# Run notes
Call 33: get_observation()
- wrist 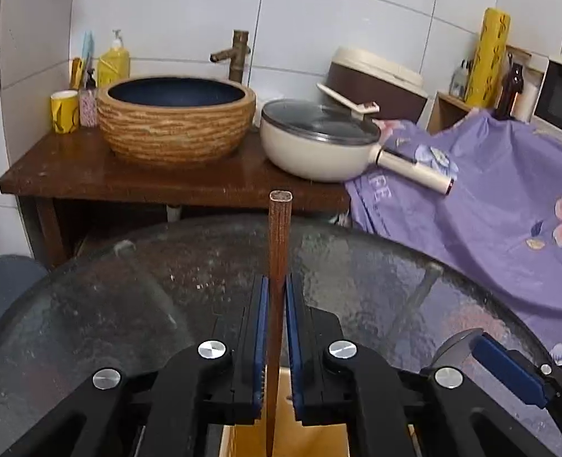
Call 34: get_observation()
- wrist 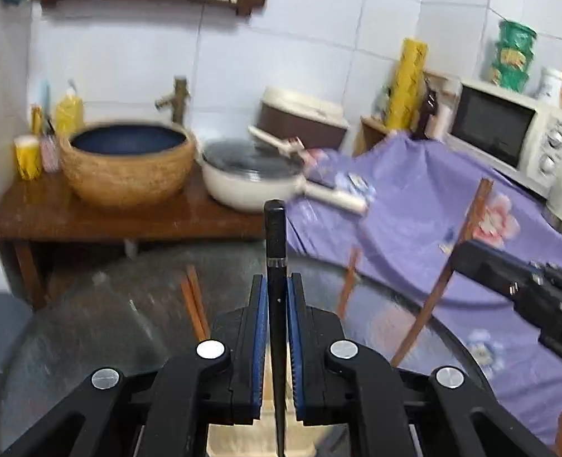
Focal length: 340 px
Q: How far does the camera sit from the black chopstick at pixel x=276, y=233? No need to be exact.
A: 11 centimeters.
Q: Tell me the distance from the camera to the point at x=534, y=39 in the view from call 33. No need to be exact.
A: 79 centimeters.
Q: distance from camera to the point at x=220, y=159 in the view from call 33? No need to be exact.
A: 79 centimeters.
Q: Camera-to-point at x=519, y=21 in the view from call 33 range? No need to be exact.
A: 83 centimeters.
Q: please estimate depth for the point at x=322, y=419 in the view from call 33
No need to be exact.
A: 7 centimeters.
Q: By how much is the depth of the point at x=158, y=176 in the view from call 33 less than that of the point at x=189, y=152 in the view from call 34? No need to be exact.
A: 18 centimeters.
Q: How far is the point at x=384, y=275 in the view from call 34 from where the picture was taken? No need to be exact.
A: 85 centimeters.
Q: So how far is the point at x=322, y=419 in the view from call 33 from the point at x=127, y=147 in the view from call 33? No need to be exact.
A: 70 centimeters.
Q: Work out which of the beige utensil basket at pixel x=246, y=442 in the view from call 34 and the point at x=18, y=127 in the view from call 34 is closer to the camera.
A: The beige utensil basket at pixel x=246, y=442 in the view from call 34.
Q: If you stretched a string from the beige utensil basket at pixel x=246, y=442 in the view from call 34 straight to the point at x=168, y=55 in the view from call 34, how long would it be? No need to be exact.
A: 109 centimeters.
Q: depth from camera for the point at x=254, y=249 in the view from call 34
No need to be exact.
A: 78 centimeters.
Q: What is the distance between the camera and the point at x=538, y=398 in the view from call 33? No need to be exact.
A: 12 centimeters.
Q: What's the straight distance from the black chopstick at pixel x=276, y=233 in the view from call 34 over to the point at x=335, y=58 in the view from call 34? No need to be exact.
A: 127 centimeters.
